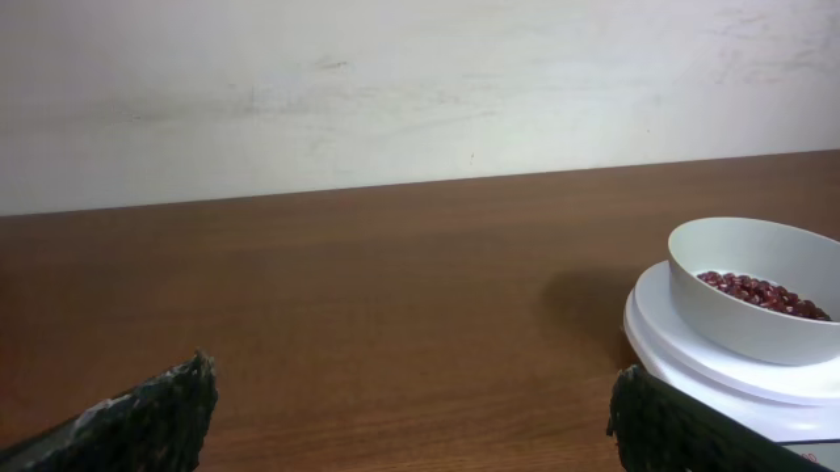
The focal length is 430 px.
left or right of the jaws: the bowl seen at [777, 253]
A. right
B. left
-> A.
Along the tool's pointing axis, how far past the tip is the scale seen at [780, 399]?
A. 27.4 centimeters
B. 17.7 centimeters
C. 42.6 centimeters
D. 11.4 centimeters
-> D.
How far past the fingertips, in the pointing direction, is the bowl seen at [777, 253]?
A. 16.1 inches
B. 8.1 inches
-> B.
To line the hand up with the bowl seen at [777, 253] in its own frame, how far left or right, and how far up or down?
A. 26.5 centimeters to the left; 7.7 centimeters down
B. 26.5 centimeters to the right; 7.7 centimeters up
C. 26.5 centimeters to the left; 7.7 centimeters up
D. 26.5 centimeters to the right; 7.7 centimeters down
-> D.
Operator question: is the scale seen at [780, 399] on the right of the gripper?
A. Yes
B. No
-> A.
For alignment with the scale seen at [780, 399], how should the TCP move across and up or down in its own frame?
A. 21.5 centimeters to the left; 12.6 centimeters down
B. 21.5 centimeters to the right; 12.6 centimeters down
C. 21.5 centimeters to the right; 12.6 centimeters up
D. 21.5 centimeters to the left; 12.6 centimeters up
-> B.
